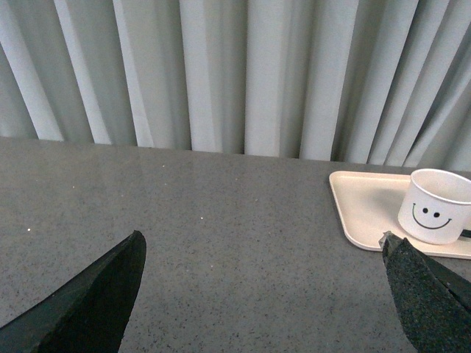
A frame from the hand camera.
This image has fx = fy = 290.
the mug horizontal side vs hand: Right.
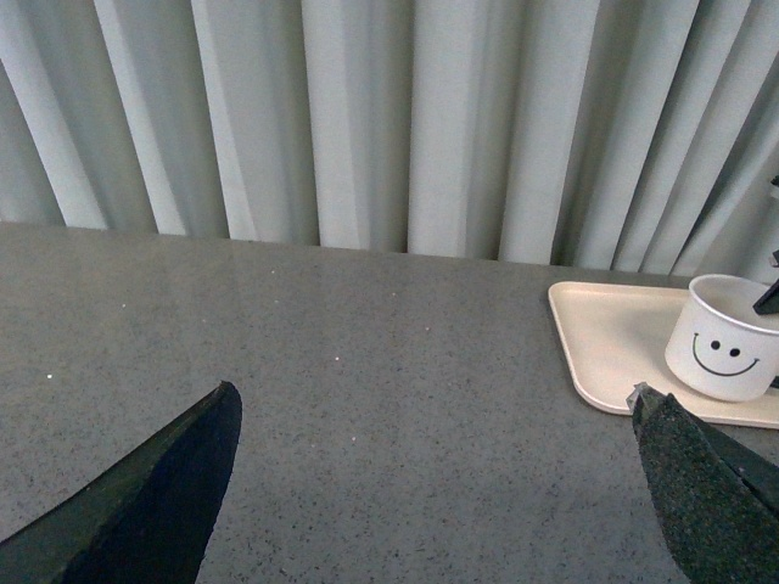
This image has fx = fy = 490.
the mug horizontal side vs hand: Right.
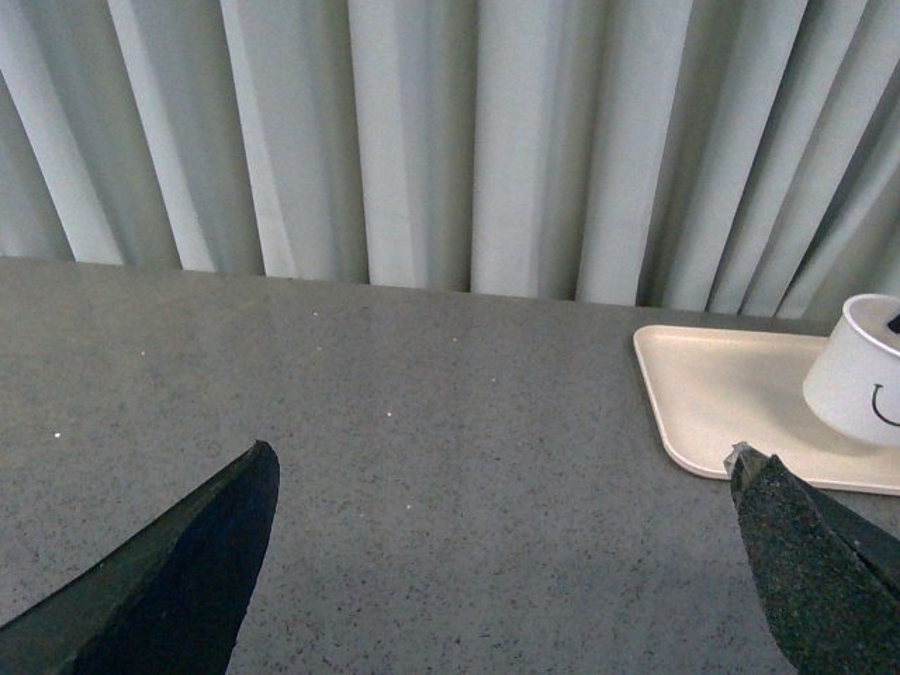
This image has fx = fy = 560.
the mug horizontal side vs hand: Right.
